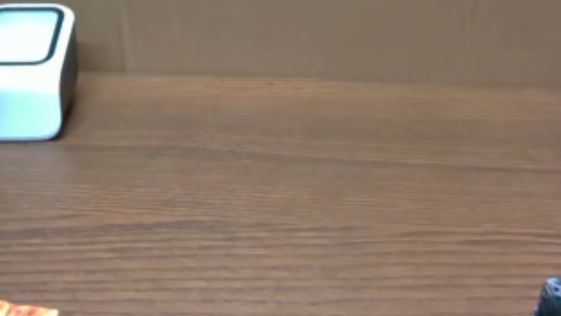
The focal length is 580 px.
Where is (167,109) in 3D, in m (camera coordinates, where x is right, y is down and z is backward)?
(-0.112, -0.049, -0.564)

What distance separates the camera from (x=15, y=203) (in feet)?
1.386

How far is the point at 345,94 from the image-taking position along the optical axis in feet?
1.984

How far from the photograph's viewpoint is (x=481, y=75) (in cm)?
63.6

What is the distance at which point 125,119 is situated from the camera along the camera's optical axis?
53.8 centimetres

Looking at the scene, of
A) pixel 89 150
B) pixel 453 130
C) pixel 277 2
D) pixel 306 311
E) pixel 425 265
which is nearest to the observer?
pixel 306 311

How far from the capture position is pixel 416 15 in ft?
1.971

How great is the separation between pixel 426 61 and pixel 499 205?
226mm

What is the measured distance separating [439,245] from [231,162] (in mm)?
177

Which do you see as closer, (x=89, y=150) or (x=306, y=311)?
(x=306, y=311)

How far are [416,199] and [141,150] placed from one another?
231 millimetres

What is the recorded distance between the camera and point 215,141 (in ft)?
1.682

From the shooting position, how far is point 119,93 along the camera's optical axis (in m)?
0.588

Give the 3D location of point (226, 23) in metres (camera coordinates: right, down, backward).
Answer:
(-0.059, -0.144, -0.606)

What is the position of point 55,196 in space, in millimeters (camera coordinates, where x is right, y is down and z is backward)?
(-170, 28, -431)

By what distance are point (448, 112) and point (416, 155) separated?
10.0 cm

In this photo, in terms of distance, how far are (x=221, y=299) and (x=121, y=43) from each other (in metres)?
0.366

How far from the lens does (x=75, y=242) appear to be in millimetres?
390

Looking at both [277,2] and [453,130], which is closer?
[453,130]

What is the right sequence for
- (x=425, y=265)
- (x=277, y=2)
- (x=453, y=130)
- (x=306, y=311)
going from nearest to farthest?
1. (x=306, y=311)
2. (x=425, y=265)
3. (x=453, y=130)
4. (x=277, y=2)

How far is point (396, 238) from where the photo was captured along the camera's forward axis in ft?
1.348

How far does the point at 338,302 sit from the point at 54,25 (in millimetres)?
358

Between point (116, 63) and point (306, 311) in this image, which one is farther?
point (116, 63)
